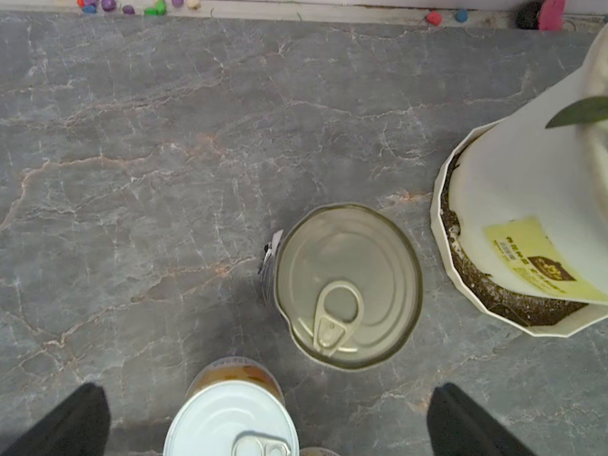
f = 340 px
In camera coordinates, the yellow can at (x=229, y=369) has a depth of 219 mm.
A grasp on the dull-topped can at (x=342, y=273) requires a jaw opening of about 71 mm.
